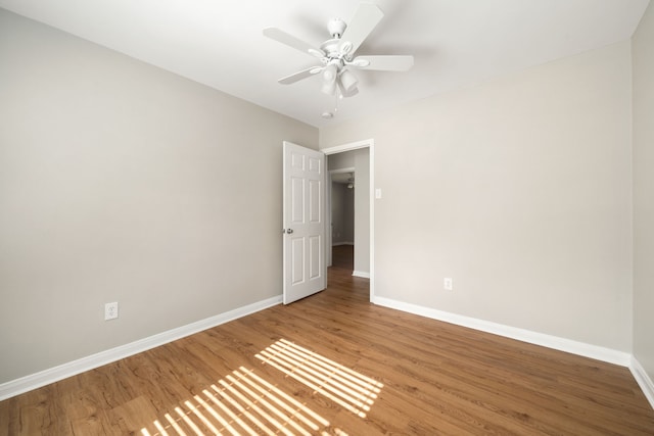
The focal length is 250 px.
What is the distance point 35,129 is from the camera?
5.52ft

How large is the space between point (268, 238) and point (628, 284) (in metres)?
3.30

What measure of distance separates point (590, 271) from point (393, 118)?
7.70 feet

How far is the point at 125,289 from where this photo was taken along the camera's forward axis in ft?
6.72

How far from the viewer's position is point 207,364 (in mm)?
1950

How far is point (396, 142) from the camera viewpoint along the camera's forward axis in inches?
120

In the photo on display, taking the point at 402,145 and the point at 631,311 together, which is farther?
the point at 402,145

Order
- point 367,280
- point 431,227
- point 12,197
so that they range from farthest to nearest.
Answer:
point 367,280 > point 431,227 > point 12,197

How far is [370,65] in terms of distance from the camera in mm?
1782

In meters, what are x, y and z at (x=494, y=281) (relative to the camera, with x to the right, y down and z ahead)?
(1.62, 0.61, 2.41)

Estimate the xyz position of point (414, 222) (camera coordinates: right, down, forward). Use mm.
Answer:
(1025, 48, 2920)

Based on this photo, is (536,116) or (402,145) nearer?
(536,116)

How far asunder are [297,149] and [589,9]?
2.71 meters

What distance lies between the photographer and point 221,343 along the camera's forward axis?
7.41 ft

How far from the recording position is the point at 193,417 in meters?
1.45

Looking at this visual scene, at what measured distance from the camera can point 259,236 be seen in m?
3.07

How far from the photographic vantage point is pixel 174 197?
92.0 inches

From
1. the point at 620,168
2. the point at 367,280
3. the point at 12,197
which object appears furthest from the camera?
the point at 367,280

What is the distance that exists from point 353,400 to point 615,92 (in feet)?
9.73

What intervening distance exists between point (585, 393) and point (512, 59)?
2.54 m

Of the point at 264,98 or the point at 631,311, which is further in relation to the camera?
the point at 264,98

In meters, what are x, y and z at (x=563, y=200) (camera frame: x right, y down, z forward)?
(1.99, -0.15, 2.09)

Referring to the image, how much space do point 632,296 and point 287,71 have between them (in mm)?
3321
